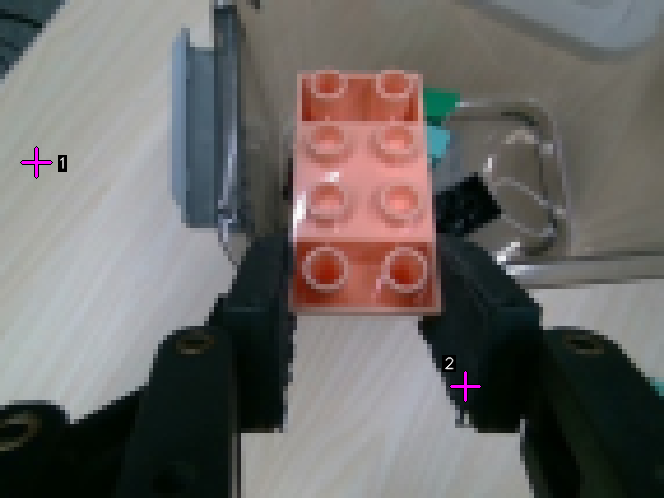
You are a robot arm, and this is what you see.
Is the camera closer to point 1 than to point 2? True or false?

false

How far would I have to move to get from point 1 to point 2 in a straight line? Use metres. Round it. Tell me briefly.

Straight line: 0.34 metres.

